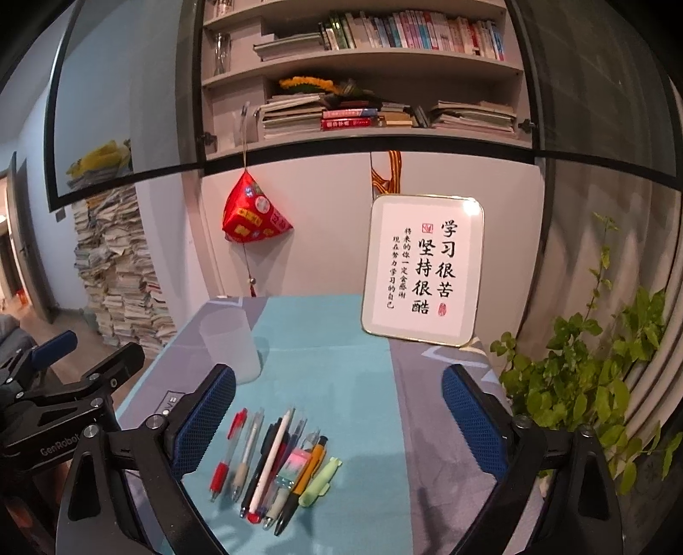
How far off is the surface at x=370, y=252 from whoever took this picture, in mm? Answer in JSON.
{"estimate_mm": 442}
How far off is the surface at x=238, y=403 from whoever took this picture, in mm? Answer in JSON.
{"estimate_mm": 326}
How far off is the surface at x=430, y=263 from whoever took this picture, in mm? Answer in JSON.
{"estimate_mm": 404}
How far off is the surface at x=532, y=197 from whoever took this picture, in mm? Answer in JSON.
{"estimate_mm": 595}
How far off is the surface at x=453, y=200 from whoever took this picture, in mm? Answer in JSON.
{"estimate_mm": 385}
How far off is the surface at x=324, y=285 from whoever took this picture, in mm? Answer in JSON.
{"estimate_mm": 809}
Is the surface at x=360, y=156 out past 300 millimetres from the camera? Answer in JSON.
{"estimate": true}
